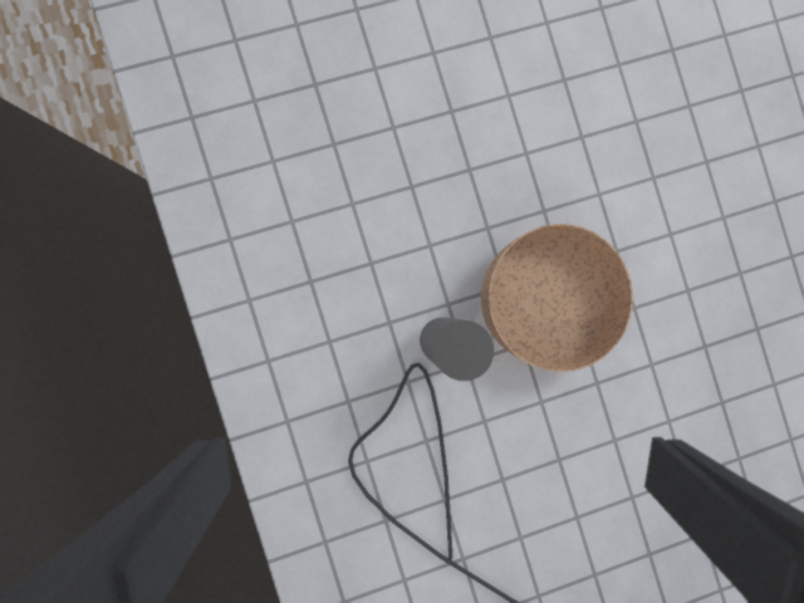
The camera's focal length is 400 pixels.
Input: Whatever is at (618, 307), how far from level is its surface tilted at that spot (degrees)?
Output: 86 deg
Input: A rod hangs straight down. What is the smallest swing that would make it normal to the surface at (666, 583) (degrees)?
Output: 0 deg
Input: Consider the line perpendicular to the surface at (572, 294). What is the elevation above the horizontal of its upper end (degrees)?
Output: 90 deg
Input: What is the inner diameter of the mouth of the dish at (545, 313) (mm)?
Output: 109 mm
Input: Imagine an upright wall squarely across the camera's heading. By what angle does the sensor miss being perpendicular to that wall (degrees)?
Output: 4 deg
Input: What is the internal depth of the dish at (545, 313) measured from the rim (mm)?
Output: 27 mm
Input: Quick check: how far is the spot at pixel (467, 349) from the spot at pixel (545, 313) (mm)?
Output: 113 mm
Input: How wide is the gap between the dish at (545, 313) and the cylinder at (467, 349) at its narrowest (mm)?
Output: 17 mm
